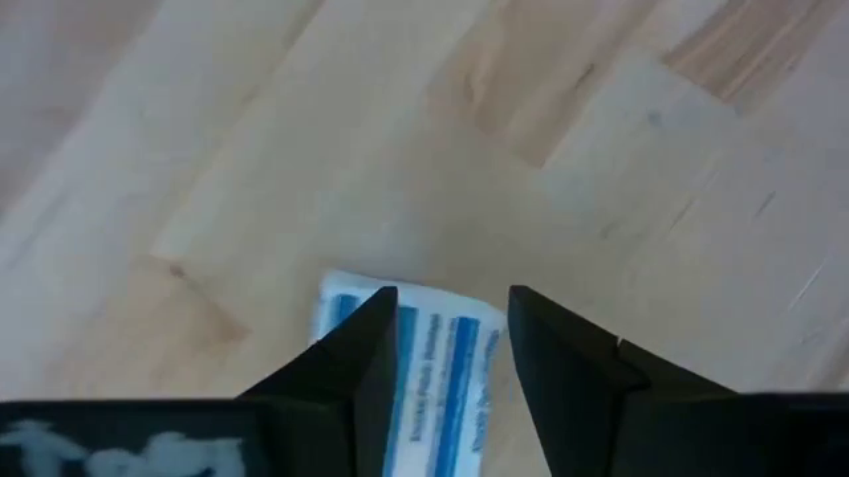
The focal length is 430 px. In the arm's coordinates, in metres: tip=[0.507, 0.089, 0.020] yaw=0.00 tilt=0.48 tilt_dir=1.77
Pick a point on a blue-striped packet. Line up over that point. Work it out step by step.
Blue-striped packet: at (453, 326)
Where the gripper would land: (464, 305)
Error right in the picture ≈ -0.004 m
Error up in the picture ≈ -0.007 m
Picture right, in the arm's axes = (cos(yaw), sin(yaw)) = (cos(0.00), sin(0.00)) = (1.000, 0.000)
Picture up, in the arm's axes = (-sin(yaw), cos(yaw)) = (0.000, 1.000)
Move = error right × picture right + error up × picture up = -0.004 × (1.000, 0.000) + (-0.007) × (0.000, 1.000) = (-0.004, -0.007) m
New position = tip + move = (0.507, 0.089) + (-0.004, -0.007) = (0.503, 0.082) m
Length of the move = √((-0.004)² + (-0.007)²) = 0.008 m
Lined up already (within 0.02 m)? 0.008 < 0.02, so yes
